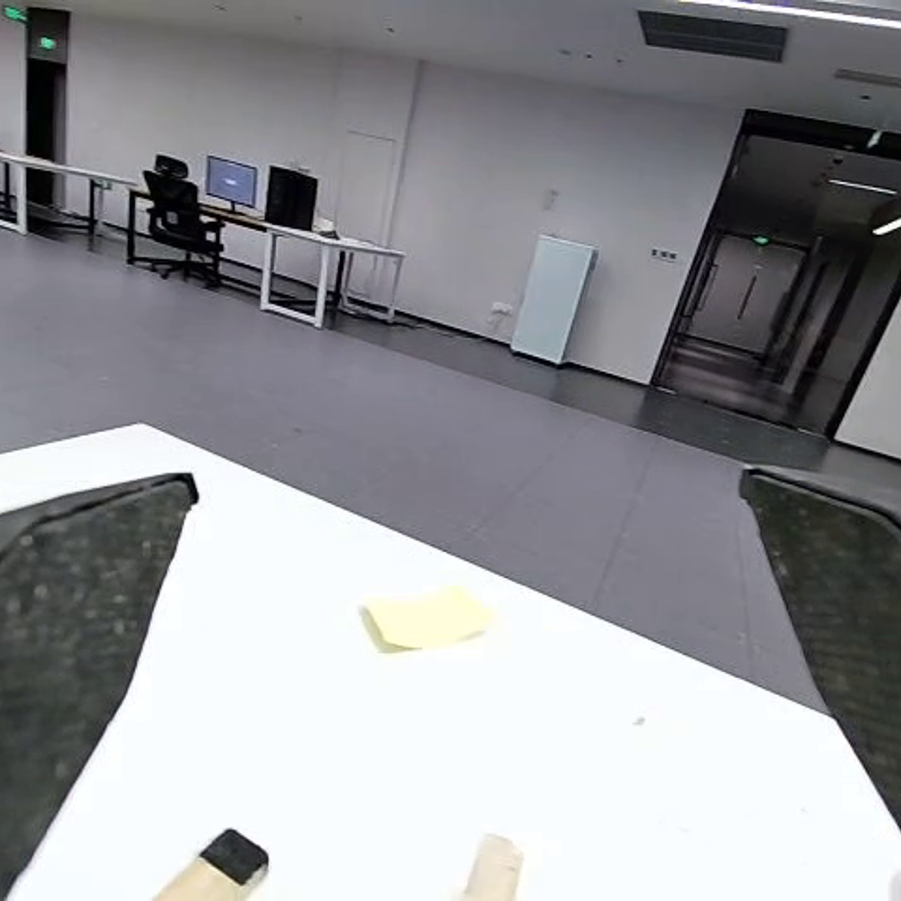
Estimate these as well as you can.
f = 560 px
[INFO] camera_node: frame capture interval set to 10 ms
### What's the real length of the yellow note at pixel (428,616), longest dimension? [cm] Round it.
Estimated 10 cm.

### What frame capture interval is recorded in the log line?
The recorded frame capture interval is 10 ms.

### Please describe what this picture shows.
The picture shows a white tabletop with a yellow piece of paper and the ends of two light-coloured objects between two dark gripper fingers, in a large office room with desks, a chair and a monitor in the background.

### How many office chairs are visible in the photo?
There is one office chair visible.

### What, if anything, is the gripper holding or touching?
Nothing; the gripper is open and empty.

